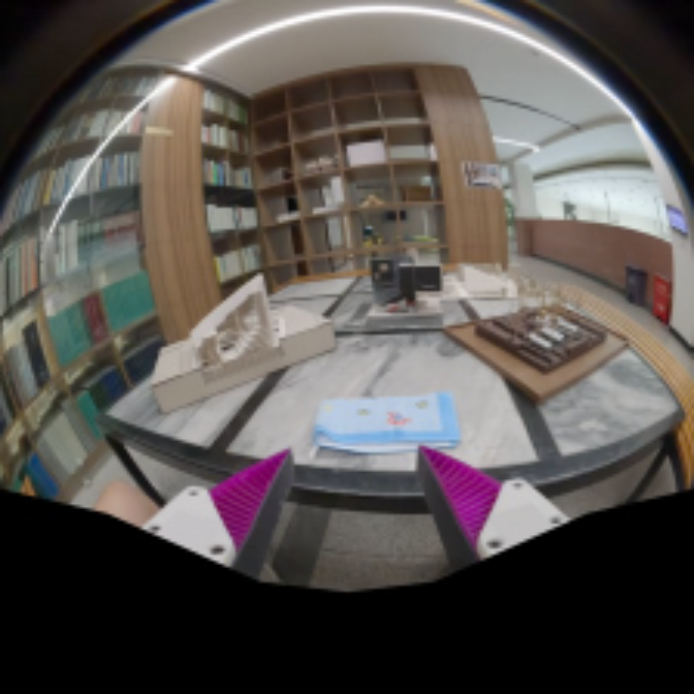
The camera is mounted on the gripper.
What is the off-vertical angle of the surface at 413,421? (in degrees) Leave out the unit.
89
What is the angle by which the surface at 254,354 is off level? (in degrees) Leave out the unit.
86
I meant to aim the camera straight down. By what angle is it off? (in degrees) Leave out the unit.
66
